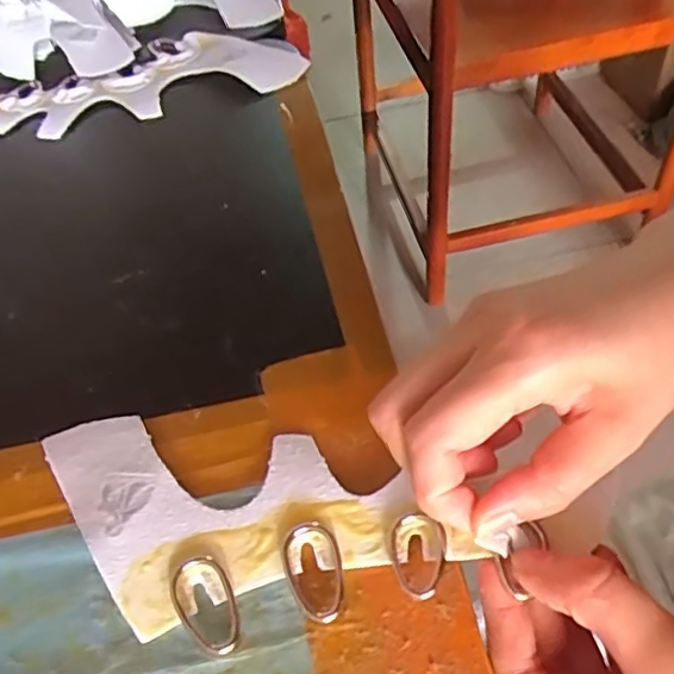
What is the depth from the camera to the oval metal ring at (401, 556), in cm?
23.2
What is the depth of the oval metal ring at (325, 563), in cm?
23.5
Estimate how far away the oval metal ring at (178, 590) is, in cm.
23.1
